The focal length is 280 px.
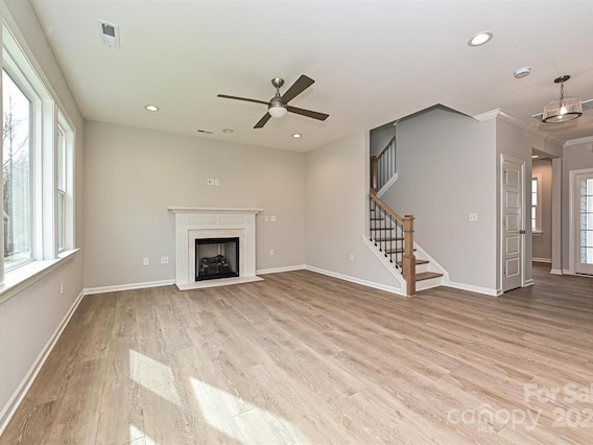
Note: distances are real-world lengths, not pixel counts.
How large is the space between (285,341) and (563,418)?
2.00m

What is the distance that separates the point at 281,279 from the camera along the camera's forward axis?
18.1ft

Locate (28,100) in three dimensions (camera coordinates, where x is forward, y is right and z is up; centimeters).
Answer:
(254, -241, 109)

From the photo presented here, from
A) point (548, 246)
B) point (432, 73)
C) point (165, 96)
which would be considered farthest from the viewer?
point (548, 246)

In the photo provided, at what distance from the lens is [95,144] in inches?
178

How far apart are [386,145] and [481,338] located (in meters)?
4.88

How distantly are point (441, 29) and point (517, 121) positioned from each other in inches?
127

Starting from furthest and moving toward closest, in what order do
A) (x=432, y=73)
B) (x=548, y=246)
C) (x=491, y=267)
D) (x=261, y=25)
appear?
(x=548, y=246) → (x=491, y=267) → (x=432, y=73) → (x=261, y=25)

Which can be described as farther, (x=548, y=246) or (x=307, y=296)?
(x=548, y=246)

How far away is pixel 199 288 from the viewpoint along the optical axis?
15.6 ft

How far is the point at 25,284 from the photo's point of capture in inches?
75.6

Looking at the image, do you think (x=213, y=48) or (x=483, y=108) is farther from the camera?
(x=483, y=108)

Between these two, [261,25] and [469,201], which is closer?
[261,25]

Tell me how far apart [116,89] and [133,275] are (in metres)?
2.92

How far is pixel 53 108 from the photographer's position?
2.73 m

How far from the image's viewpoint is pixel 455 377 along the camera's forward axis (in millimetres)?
2081

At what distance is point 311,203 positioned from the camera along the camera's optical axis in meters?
6.48

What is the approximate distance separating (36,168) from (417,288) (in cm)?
506

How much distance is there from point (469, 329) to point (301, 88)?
302cm

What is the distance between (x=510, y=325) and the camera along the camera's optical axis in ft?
10.1

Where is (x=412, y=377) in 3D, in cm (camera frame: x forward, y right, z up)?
(208, 86, -115)

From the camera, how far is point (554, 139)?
5560 millimetres

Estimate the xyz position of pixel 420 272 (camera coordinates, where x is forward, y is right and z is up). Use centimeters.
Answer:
(506, 223, -89)
